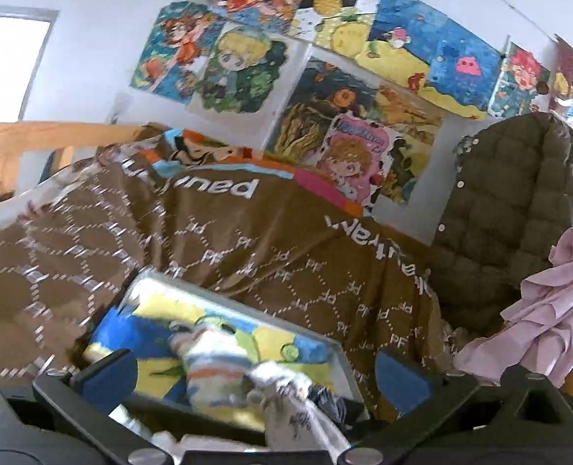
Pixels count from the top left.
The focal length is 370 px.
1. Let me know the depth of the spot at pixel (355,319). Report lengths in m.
0.71 m.
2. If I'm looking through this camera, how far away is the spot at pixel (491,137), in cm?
94 cm.
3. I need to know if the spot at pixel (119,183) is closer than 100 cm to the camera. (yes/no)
Yes.
